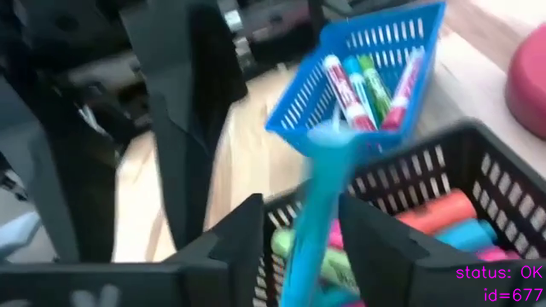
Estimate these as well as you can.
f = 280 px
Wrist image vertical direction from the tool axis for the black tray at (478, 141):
up
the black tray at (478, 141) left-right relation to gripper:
right
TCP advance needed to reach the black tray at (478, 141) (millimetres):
43
